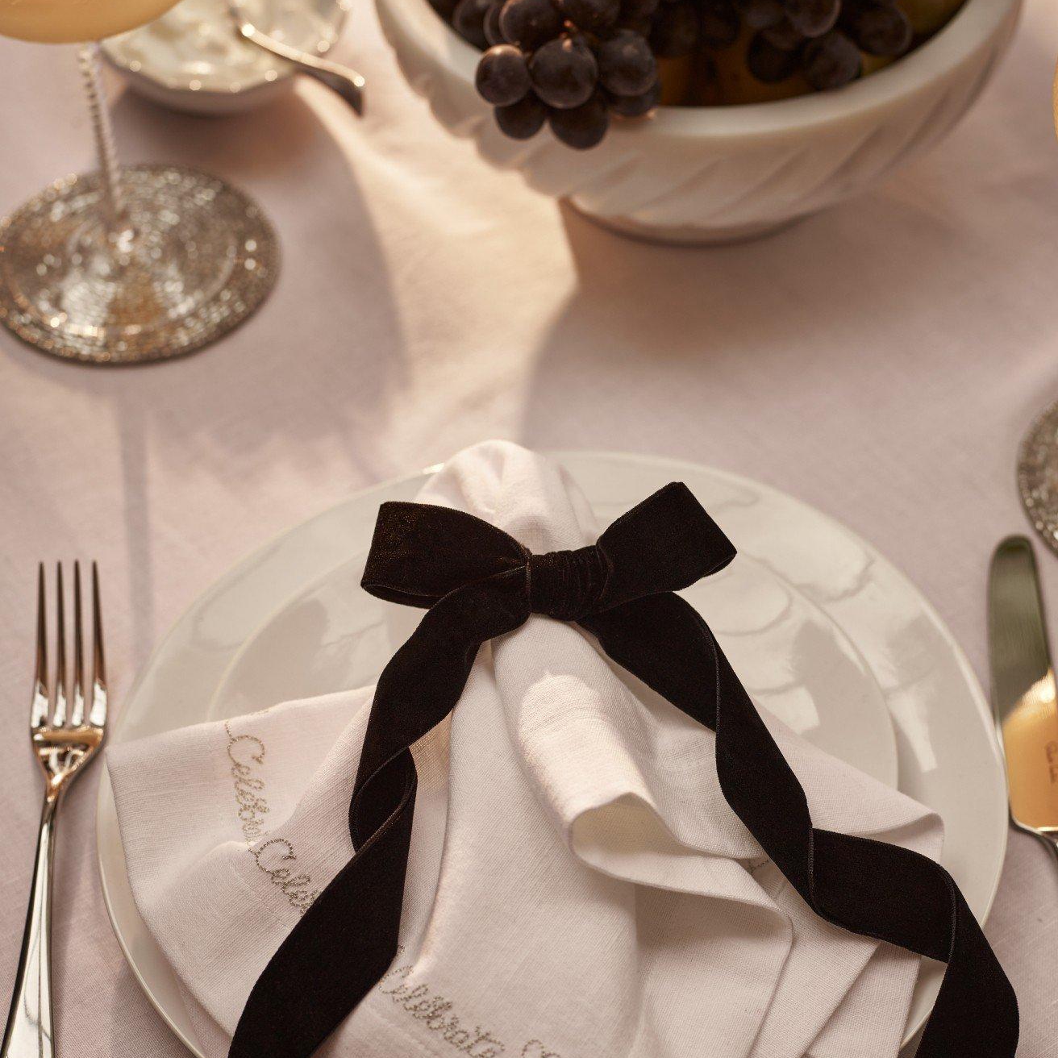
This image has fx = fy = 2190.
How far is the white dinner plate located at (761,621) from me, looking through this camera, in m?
Estimated at 0.72 m.
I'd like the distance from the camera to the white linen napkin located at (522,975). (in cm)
I'd say 61 cm.
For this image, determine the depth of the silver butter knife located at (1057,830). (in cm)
Around 71 cm.
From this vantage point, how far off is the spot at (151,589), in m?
It's 0.78 m away.
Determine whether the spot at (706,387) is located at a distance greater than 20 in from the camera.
Yes
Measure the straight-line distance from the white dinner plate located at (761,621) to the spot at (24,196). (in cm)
Somewhere around 39 cm.
